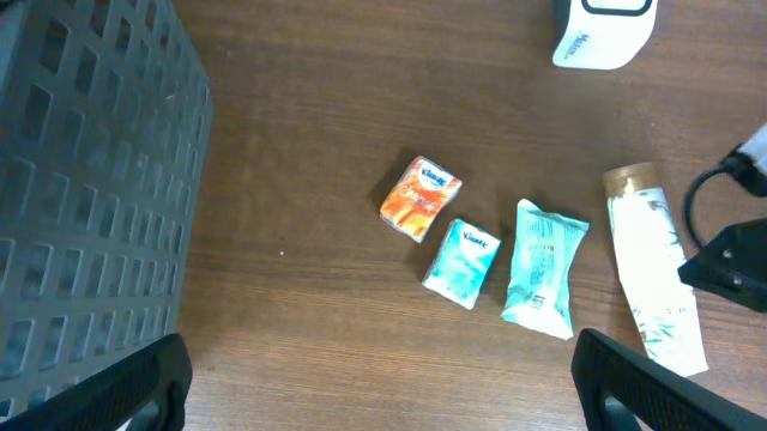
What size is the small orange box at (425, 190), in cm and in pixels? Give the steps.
Real span ~ 7.8 cm
Edges: (397, 229), (441, 168)
Span in the image = sqrt((441 - 397)**2 + (229 - 168)**2) = 75 px
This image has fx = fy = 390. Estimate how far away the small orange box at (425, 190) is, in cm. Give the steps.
Distance from the camera = focal length * real span / span in the image = 390 * 7.8 / 75 = 40.6 cm
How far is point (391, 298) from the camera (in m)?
0.399
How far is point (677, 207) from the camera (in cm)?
42.8
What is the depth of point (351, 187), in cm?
42.0
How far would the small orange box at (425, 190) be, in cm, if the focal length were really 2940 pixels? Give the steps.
Distance from the camera = focal length * real span / span in the image = 2940 * 7.8 / 75 = 305.8 cm
